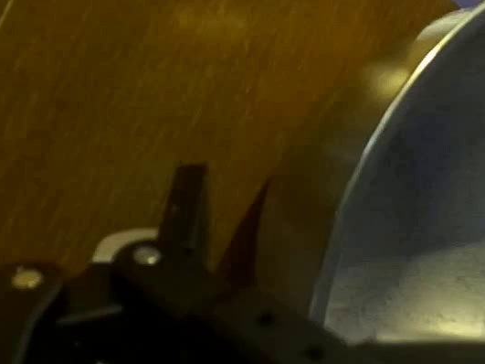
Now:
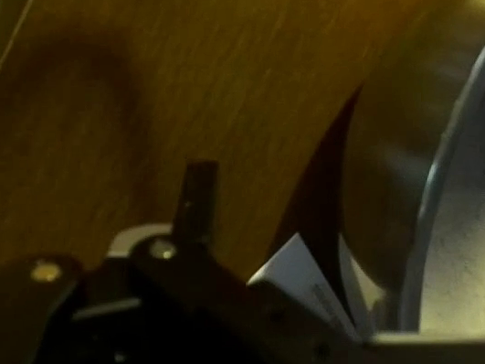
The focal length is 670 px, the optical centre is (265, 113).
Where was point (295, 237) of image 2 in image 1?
hidden
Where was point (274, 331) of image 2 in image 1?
on the gripper
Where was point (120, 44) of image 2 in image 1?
[43, 146]
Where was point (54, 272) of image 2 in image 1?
on the gripper
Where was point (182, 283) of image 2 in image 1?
on the gripper
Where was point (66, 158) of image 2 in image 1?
out of view
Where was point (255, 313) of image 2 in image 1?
on the gripper
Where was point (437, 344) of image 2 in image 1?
on the gripper
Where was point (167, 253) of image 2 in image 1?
on the gripper
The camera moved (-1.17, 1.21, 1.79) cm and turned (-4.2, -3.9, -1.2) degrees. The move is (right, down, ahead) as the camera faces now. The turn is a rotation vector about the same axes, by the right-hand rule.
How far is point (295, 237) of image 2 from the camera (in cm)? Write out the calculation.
Match in image 1: hidden, so can't triangulate
Estimated depth ≈ 22.8 cm
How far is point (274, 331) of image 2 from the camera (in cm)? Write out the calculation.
Match in image 1: it moves with the camera, so can't triangulate
Estimated depth ≈ 8.9 cm
